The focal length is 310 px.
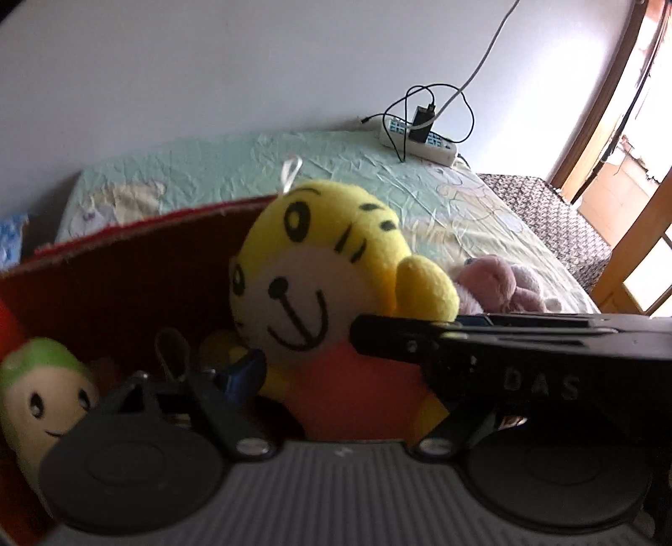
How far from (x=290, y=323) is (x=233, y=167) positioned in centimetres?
37.4

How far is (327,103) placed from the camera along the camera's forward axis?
1.764ft

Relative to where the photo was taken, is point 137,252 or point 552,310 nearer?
point 137,252

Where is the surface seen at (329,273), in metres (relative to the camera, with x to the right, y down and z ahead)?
(-0.007, -0.002, 0.140)

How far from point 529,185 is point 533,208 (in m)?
0.206

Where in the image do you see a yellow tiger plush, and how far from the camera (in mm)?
[319,294], 142 mm

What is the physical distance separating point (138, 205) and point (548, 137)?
1.298 meters

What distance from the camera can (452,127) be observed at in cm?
72.5

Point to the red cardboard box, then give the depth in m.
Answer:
(126,269), 0.165 m

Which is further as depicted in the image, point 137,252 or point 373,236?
point 137,252

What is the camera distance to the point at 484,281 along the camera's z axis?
0.274m

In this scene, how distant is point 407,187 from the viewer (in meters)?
0.500

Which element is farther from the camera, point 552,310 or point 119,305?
point 552,310

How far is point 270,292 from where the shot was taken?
151 millimetres

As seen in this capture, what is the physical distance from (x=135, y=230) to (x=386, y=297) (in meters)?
0.150

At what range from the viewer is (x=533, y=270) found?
433 millimetres

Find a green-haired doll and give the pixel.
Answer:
(42, 394)

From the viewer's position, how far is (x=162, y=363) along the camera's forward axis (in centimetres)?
18.4

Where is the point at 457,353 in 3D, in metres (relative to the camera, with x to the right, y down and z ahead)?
(0.033, 0.022, 0.086)

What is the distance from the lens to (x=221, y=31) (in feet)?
1.120
